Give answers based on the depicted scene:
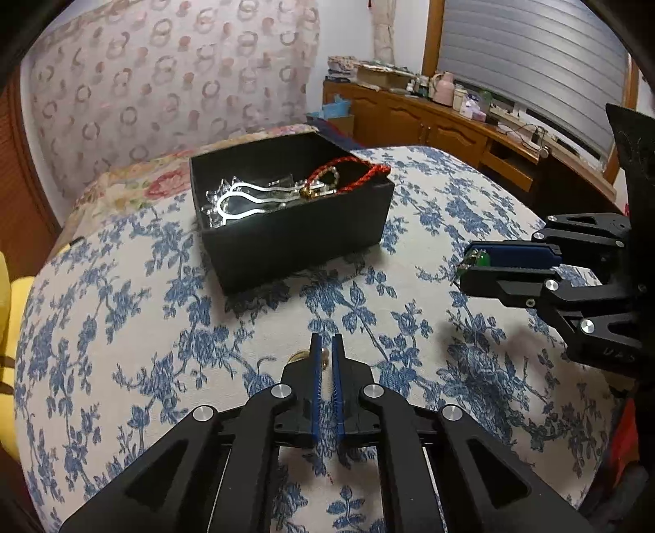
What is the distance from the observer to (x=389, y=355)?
0.463ft

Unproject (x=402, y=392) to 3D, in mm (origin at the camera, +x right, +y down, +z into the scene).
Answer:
(42, 63, 126)

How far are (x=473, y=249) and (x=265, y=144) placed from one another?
0.20 meters

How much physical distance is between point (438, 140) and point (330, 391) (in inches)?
58.82

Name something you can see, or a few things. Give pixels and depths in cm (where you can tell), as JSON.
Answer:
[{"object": "cluttered wooden cabinet", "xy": [430, 123], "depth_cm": 116.7}, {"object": "black open box", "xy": [311, 234], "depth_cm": 15.6}, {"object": "red braided cord", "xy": [356, 176]}, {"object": "blue-flowered bedspread", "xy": [123, 336], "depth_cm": 13.1}]

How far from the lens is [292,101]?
1700 millimetres

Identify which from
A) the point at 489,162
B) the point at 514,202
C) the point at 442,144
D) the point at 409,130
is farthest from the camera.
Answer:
the point at 409,130

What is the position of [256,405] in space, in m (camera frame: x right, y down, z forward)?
(-0.022, 0.040, 0.070)

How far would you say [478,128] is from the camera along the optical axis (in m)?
0.94

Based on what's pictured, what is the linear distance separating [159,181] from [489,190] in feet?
3.77

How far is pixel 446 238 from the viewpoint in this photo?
21.7cm

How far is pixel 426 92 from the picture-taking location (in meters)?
1.32

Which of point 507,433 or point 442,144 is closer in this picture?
point 507,433

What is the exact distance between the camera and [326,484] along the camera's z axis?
9.2cm

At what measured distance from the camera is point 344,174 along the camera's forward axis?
209 millimetres

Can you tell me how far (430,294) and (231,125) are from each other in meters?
2.08

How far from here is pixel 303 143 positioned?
0.748 feet

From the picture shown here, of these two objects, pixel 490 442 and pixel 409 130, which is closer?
pixel 490 442
